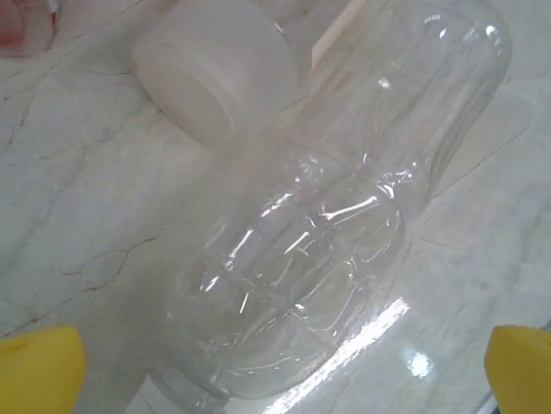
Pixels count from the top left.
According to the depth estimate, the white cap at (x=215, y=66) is 5.3 inches from the camera.
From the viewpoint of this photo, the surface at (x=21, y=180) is 6.2 inches away.
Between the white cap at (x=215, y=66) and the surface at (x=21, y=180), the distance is 3.6 inches.
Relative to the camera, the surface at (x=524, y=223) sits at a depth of 9.0 inches.
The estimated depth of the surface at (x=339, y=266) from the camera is 7.5 inches.
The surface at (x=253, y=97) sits 5.6 inches from the camera.
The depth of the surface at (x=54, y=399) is 3.3 inches.
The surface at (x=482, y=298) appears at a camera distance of 8.2 inches.
